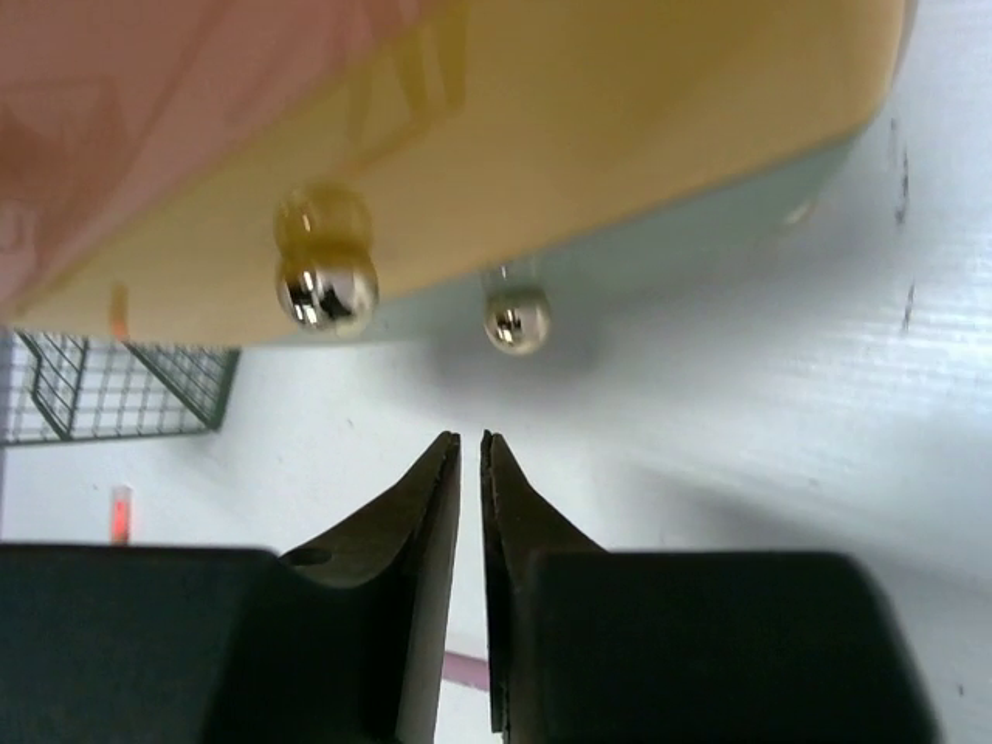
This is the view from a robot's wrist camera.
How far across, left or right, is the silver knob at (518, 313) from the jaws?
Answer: The lateral offset of the silver knob at (518, 313) from the gripper fingertips is 13 millimetres to the right.
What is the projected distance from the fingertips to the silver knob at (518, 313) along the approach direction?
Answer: To be level with the silver knob at (518, 313), the gripper must still advance 59 millimetres.
